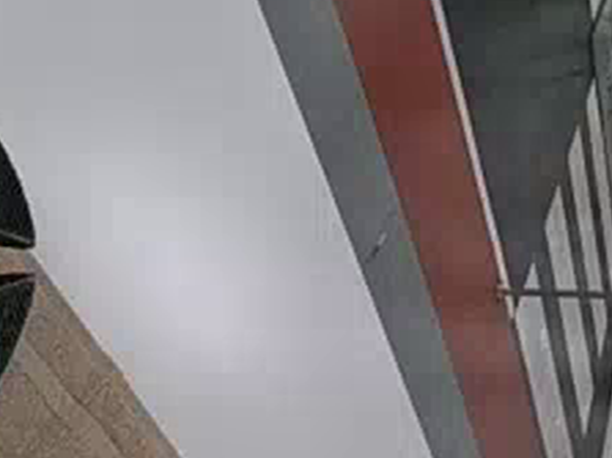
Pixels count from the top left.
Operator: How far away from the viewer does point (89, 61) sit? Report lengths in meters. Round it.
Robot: 0.27 meters
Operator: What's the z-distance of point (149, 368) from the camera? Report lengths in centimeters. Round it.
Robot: 30 centimeters
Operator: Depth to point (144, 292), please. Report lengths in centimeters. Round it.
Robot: 30 centimeters
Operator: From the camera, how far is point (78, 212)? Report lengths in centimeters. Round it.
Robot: 27 centimeters
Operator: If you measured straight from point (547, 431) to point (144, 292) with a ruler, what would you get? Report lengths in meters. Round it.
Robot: 4.63 meters
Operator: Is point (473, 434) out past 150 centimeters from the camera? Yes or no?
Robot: Yes
